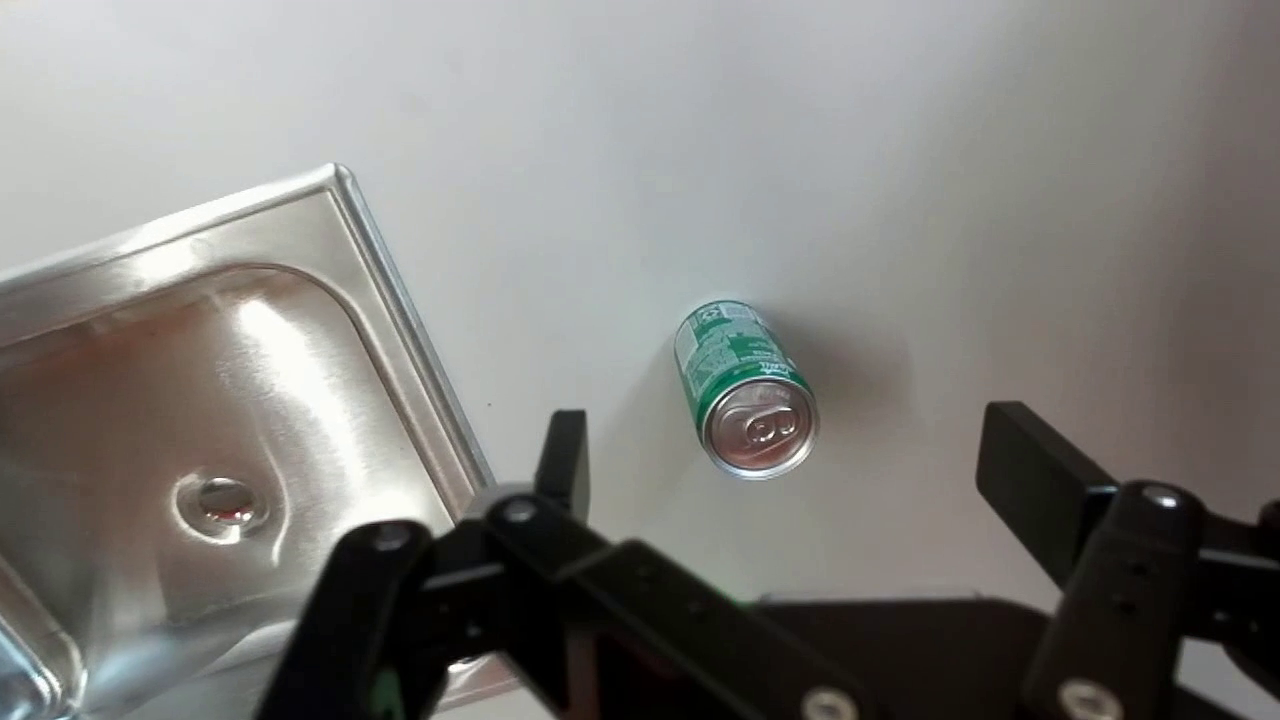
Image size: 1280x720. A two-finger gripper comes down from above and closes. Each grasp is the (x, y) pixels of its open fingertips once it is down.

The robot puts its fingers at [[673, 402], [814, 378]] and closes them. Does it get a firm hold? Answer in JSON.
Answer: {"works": true}

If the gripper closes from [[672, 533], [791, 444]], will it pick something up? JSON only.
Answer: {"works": false, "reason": "finger_hits_object"}

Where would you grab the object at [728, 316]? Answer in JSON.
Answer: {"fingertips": [[676, 431], [819, 366]]}

